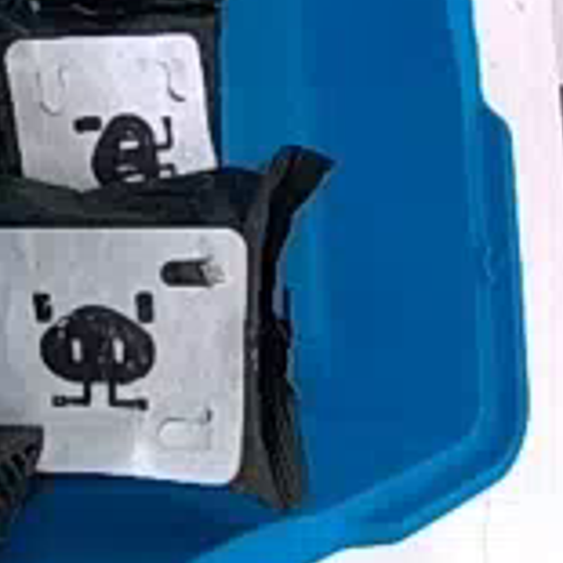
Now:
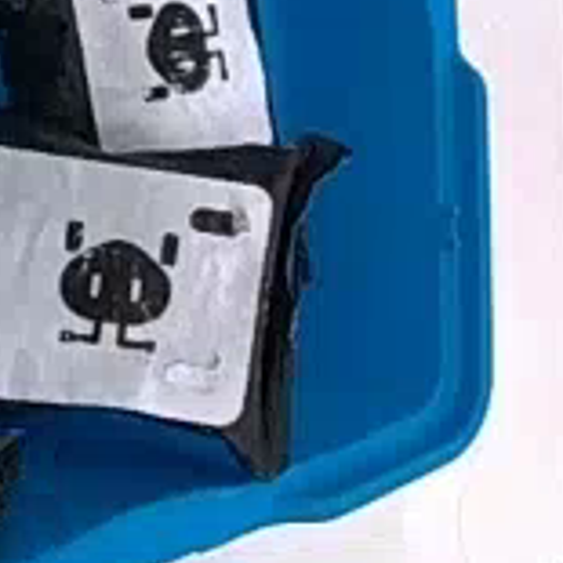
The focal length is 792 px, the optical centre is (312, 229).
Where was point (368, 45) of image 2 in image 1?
[397, 92]
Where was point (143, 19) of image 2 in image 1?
moved
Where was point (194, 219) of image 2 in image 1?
moved
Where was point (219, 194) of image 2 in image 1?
moved
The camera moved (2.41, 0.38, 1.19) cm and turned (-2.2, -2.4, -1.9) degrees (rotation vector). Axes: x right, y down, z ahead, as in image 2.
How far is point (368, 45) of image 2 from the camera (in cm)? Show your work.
In image 1: (397, 92)
Lens distortion: small
Without the rotation = (397, 92) rotated by (2.2, 2.4, 1.9) degrees = (437, 63)
Parallax in x = 437 - 368 = 69 px
Pixels from centre = 437 - 312 = 125 px
Depth = (focal length * move right - pixels from centre * move ahead) / parallax = (792 * 2.41 - 125 * 1.19) / 69 = (1908.72 - 148.75) / 69 = 1759.97 / 69 = 25.5 cm
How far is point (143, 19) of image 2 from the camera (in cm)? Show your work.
In image 1: it moved, so can't triangulate
Depth ~ 20.5 cm
